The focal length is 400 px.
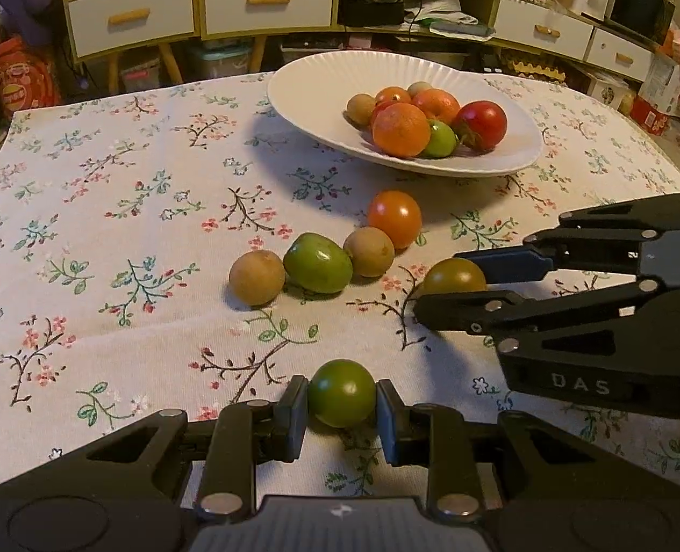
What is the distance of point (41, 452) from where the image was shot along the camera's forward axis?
0.130 metres

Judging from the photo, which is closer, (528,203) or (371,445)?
(371,445)

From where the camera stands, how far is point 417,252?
22.8 cm

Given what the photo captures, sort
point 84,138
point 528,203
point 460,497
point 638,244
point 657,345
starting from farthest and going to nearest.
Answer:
point 84,138, point 528,203, point 638,244, point 657,345, point 460,497

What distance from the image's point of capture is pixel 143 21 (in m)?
0.837

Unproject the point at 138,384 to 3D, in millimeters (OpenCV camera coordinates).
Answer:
(-91, 48, 160)

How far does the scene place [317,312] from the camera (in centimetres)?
19.5

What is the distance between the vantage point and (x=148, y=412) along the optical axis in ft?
0.500

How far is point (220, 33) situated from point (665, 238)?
1.158 metres

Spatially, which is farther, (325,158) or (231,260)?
(325,158)

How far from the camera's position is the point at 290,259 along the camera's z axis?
0.193 m

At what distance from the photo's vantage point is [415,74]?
1.112 ft

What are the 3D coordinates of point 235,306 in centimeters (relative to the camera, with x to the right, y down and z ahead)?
(-5.2, 1.5, 19.2)

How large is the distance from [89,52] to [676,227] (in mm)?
1271

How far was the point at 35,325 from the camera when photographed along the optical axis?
0.561 ft

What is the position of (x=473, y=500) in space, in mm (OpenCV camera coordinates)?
(23, 39, 59)

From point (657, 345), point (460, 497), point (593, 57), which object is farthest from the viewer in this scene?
point (593, 57)

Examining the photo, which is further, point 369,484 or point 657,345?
point 369,484

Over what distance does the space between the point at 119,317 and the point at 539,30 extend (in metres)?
1.511

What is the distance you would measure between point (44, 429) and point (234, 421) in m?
0.123

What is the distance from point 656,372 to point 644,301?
0.121ft

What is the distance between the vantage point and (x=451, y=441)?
3.20 inches

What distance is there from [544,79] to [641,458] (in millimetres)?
1558
